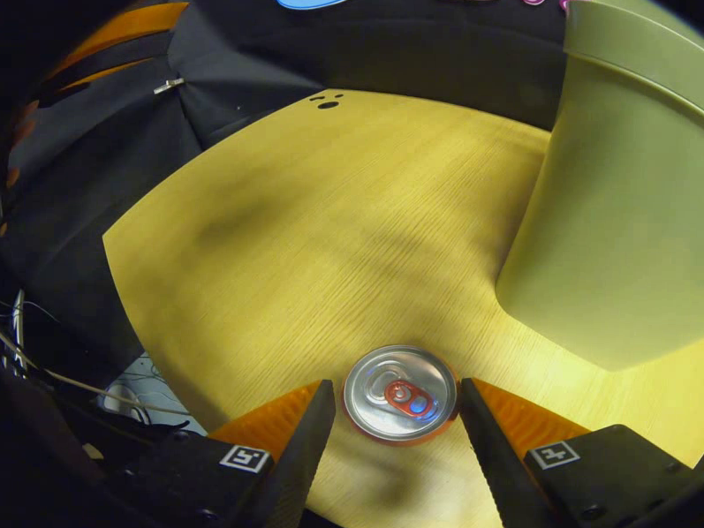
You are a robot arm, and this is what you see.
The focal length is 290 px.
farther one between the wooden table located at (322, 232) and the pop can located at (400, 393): The wooden table.
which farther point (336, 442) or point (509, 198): Point (509, 198).
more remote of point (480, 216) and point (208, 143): Point (208, 143).
